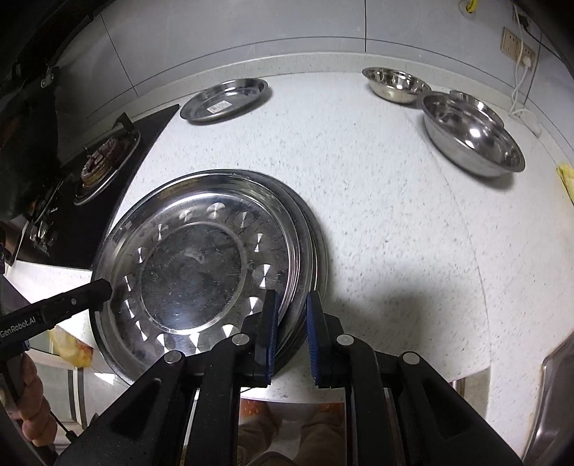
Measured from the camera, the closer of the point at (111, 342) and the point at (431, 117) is the point at (111, 342).
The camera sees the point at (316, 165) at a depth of 23 cm.
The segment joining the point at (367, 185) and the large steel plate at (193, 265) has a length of 18 cm.
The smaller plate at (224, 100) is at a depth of 35 cm.
